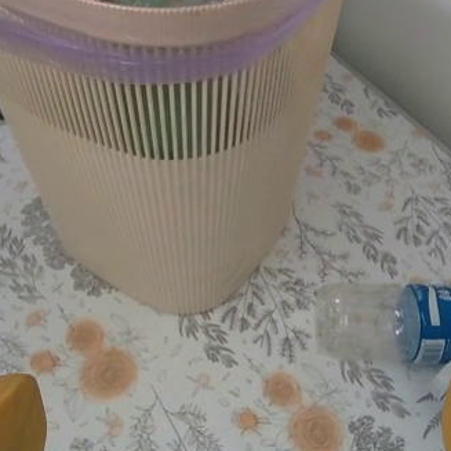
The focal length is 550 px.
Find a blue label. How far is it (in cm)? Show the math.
Location: (447, 308)
Edge pixels: (442, 286), (445, 362)
Size in pixels = sqrt((445 - 442)^2 + (362 - 286)^2) = 76 px
True size: about 5.9 cm
Distance = focal length * true size / size in pixels = 550 * 5.9 / 76 = 42.7 cm
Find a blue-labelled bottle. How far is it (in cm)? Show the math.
Location: (422, 324)
Edge pixels: (417, 363), (419, 284)
Size in pixels = sqrt((419 - 417)^2 + (363 - 284)^2) = 79 px
True size: about 6.2 cm
Distance = focal length * true size / size in pixels = 550 * 6.2 / 79 = 43.2 cm
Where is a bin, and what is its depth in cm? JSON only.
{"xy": [162, 122], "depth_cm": 31.1}
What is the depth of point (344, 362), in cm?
45.9
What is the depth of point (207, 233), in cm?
39.9
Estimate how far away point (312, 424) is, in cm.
42.2
